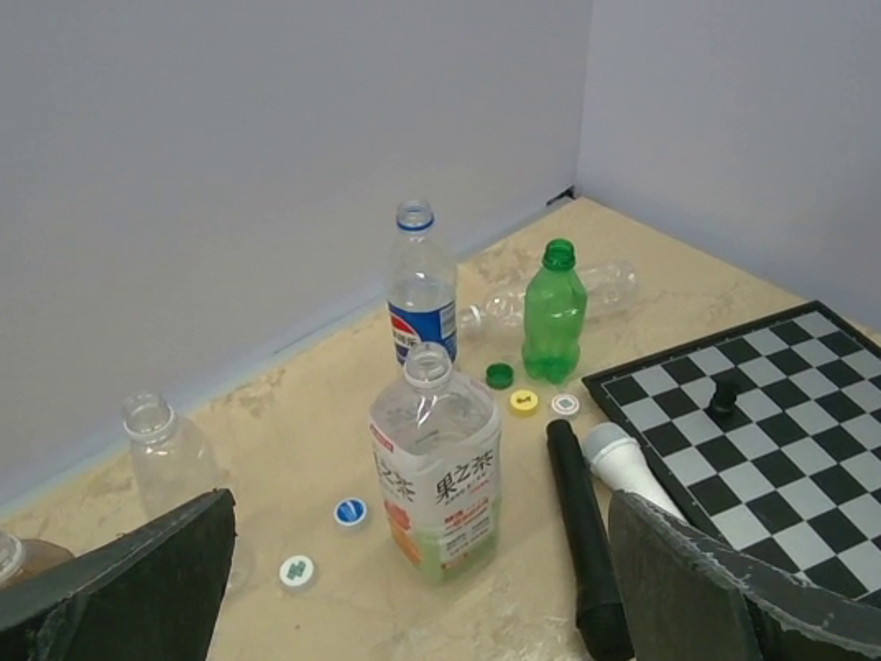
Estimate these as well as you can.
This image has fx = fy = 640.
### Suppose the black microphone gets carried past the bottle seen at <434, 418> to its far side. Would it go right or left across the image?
left

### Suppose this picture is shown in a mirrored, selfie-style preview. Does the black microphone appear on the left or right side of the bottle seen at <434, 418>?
left

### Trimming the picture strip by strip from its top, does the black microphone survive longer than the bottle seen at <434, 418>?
yes

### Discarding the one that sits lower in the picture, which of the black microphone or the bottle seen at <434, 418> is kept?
the bottle

